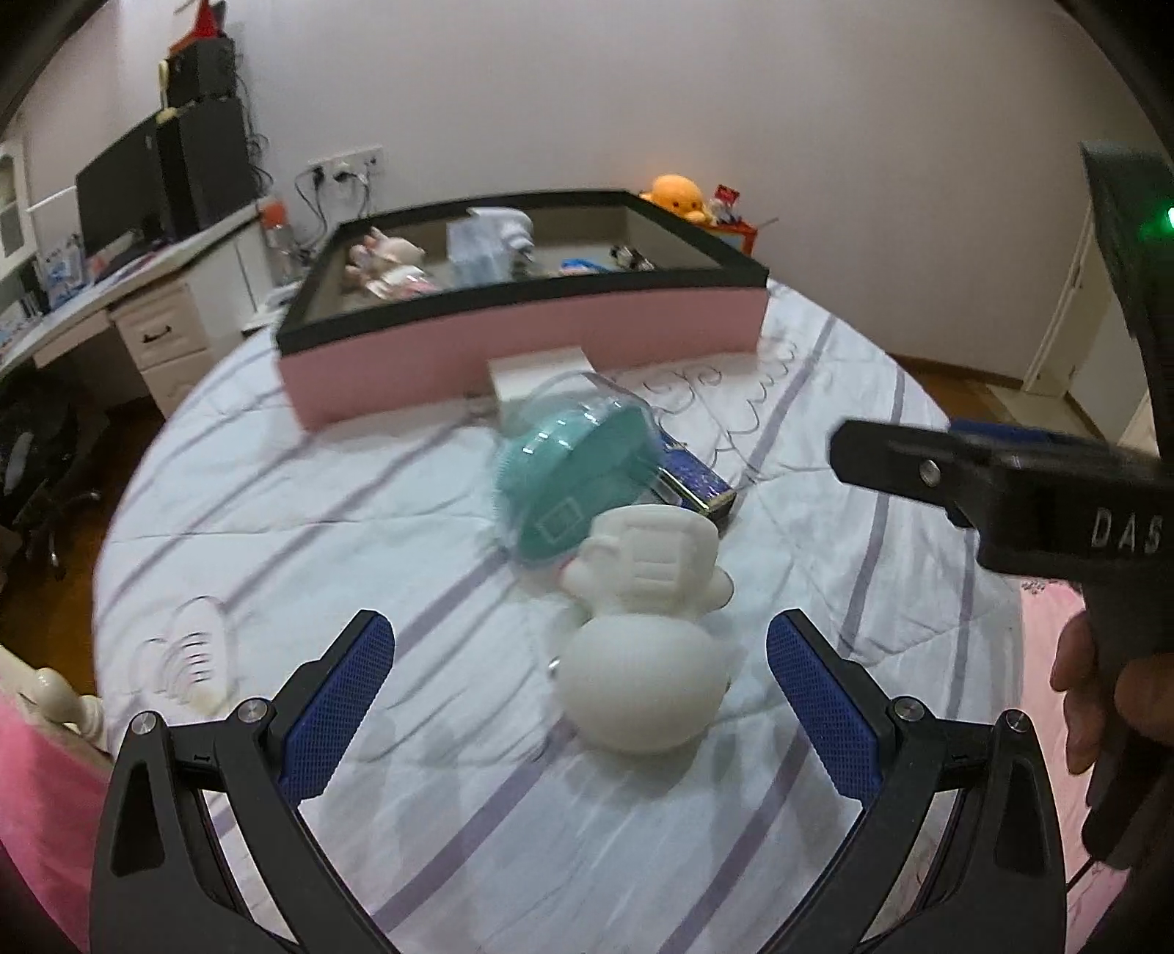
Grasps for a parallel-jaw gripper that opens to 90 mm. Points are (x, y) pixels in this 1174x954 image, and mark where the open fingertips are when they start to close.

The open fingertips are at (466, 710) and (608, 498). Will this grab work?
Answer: No

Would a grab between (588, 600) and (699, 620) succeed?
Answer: No

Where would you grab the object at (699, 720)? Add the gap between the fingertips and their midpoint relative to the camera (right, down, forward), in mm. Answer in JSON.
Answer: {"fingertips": [[525, 635], [753, 652]], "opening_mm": 68, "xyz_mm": [19, 47, 123]}

